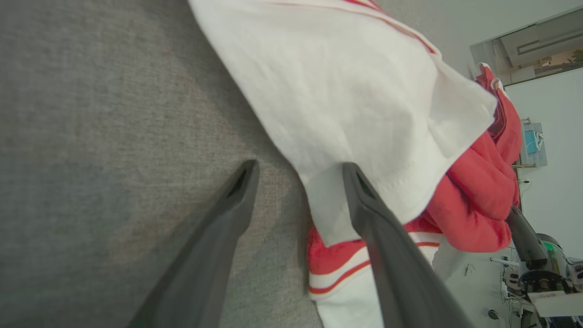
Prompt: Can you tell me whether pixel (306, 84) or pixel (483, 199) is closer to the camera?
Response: Between pixel (306, 84) and pixel (483, 199), the one more in the foreground is pixel (306, 84).

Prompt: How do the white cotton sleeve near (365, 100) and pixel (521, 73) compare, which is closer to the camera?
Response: In the depth comparison of the white cotton sleeve near (365, 100) and pixel (521, 73), the closer one is the white cotton sleeve near (365, 100).

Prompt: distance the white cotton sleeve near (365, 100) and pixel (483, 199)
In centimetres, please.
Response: The white cotton sleeve near (365, 100) and pixel (483, 199) are 11.5 centimetres apart.

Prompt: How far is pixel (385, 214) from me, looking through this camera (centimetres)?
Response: Judging by eye, pixel (385, 214) is 7.5 centimetres from the camera.

